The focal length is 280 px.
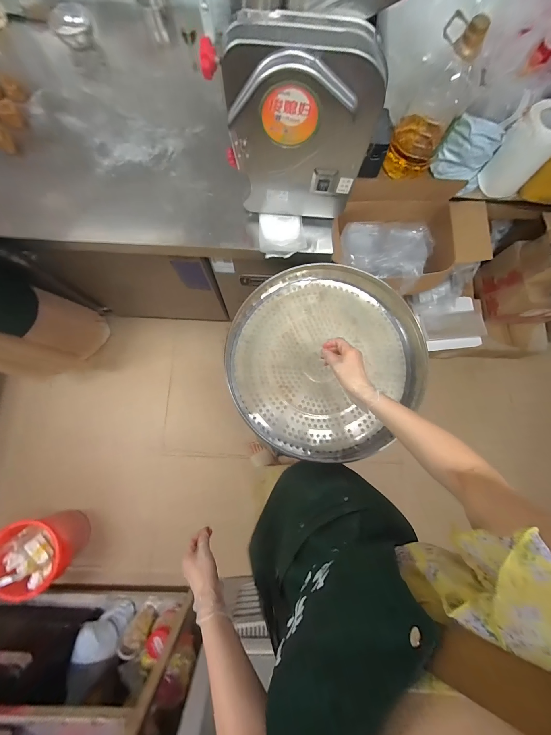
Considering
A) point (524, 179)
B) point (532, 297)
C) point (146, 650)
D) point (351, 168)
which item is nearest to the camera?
point (351, 168)

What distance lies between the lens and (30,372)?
1264 mm

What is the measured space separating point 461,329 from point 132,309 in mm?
1620

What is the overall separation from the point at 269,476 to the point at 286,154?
94.6 centimetres

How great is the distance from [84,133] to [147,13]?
0.438 meters

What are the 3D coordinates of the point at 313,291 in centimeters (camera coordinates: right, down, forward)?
(11.1, -22.5, 81.2)

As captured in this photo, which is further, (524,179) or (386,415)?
(524,179)

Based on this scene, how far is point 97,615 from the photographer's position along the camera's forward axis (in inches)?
42.33

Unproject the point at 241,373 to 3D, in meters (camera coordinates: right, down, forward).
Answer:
(-0.093, 0.016, 0.765)

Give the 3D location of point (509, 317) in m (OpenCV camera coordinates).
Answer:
(1.039, -0.221, 1.223)

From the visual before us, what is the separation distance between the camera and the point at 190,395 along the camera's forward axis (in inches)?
56.64

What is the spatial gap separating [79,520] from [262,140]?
5.274 ft

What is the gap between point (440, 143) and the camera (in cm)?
83.1

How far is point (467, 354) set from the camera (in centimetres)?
139.1

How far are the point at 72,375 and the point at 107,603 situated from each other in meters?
1.040

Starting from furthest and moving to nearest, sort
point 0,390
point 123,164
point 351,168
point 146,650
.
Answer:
point 0,390 > point 146,650 > point 123,164 > point 351,168

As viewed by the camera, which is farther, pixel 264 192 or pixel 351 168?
pixel 264 192

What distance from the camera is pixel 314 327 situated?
790 millimetres

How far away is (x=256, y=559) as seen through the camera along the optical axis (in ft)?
2.302

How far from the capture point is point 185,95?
2.540ft

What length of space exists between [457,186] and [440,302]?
1.359 ft

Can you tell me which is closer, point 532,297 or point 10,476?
point 532,297

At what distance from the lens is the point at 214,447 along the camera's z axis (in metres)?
1.399
